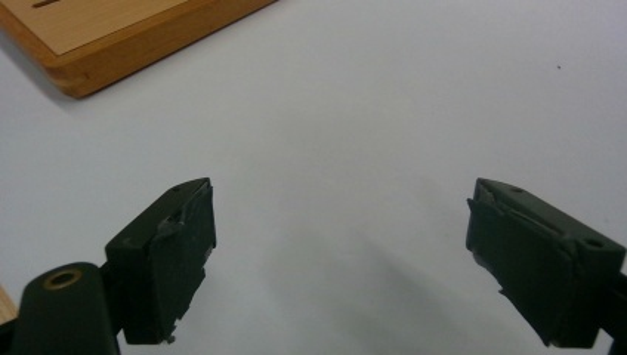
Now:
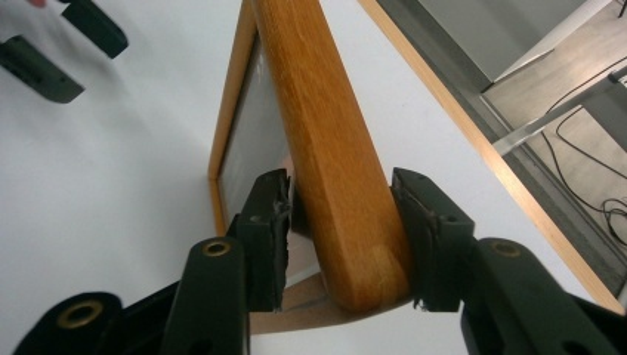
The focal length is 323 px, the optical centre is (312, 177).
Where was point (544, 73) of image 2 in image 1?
out of view
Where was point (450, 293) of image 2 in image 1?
on the gripper
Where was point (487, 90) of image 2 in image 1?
out of view
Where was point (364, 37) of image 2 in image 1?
out of view
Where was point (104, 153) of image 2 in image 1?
out of view
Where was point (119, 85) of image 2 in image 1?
out of view
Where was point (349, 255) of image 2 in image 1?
out of view
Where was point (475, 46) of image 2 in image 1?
out of view
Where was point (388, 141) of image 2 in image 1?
out of view
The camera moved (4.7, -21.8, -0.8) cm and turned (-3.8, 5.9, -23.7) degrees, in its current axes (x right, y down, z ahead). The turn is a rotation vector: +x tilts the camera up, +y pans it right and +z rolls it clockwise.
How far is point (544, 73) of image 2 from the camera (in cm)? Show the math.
Match in image 1: out of view, so can't triangulate
Depth by eye ≈ 192.9 cm
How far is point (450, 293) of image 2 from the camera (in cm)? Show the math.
Match in image 1: it moves with the camera, so can't triangulate
Depth by eye ≈ 7.5 cm
